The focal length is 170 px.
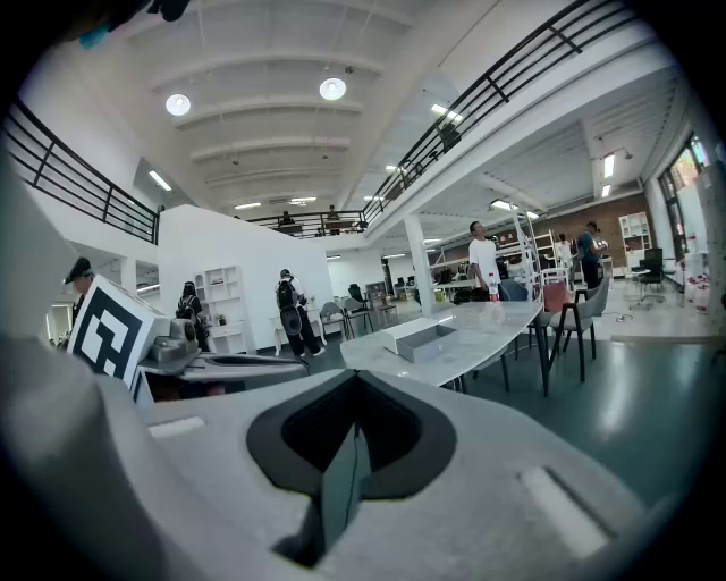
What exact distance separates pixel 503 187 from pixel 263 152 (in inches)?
259.22

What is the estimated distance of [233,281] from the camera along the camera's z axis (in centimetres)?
297.0

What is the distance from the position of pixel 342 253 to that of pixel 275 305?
8.854 feet

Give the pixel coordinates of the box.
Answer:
(431, 340)

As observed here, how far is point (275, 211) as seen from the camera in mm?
6270

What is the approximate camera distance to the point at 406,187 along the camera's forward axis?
12.031 ft

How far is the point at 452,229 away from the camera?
5186mm

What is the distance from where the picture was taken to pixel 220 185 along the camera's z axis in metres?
4.692

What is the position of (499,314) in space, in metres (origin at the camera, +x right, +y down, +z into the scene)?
(0.790, 0.156, 0.808)

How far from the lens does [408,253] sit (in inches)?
231.60

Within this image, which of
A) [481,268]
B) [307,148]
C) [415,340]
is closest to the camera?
[415,340]

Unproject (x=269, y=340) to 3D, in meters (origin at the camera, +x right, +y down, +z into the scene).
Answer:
(-1.893, 1.122, 3.261)

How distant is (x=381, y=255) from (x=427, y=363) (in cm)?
546.8

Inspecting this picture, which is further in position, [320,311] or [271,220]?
[271,220]

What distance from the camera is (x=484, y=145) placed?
1579 mm

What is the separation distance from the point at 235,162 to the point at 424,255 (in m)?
6.383

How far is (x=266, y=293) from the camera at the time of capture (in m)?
3.298

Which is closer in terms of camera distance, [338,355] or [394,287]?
[338,355]
